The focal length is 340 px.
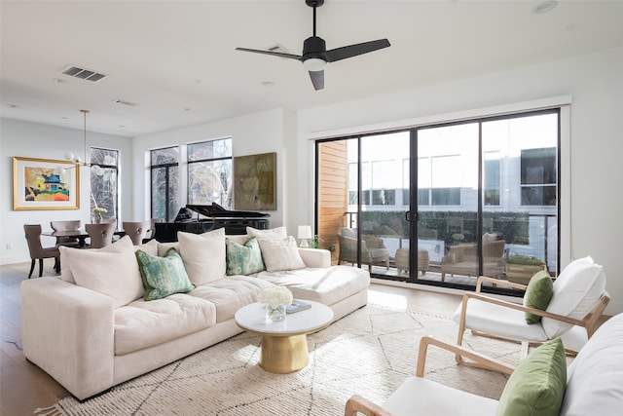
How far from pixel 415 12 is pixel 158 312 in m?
3.31

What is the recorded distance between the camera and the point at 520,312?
278 cm

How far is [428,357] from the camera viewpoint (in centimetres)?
282

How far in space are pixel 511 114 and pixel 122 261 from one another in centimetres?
477

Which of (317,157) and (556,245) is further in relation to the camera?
(317,157)

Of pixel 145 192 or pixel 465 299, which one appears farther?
pixel 145 192

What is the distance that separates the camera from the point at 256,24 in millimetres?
3293

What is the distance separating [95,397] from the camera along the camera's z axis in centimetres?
219

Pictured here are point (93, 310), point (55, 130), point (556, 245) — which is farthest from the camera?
point (55, 130)

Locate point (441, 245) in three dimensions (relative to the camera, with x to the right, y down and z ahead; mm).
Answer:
(1905, 556, 5051)

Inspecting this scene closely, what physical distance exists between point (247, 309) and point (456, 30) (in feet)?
10.8

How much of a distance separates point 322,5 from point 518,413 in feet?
10.1

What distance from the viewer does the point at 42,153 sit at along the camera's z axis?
749 centimetres

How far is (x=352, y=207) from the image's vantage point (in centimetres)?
597

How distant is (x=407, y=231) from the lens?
5336mm

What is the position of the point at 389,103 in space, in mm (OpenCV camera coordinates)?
(1227, -1631, 5395)

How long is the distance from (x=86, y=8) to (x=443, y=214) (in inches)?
187

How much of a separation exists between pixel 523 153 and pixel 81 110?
737cm

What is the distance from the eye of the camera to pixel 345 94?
546cm

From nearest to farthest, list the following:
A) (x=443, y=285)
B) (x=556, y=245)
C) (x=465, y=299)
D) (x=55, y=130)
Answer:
(x=465, y=299)
(x=556, y=245)
(x=443, y=285)
(x=55, y=130)

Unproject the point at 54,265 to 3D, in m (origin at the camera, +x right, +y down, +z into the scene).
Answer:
(-4.98, 1.11, 6.66)

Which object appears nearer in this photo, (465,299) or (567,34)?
(465,299)

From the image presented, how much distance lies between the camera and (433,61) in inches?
164
